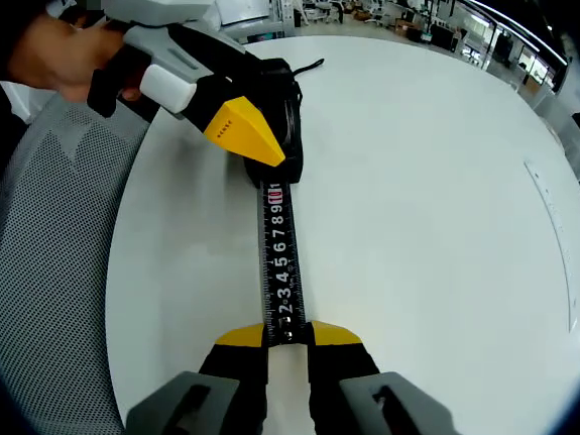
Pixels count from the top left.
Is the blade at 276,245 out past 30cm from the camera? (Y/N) N
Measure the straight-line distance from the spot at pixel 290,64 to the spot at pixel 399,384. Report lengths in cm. 39.0
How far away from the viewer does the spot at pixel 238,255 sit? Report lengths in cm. 14.8
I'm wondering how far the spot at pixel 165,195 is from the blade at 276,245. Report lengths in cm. 12.7
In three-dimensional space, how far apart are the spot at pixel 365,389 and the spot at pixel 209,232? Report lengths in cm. 14.7
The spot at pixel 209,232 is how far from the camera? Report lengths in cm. 15.8
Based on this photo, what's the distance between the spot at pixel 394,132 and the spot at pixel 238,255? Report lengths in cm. 19.5
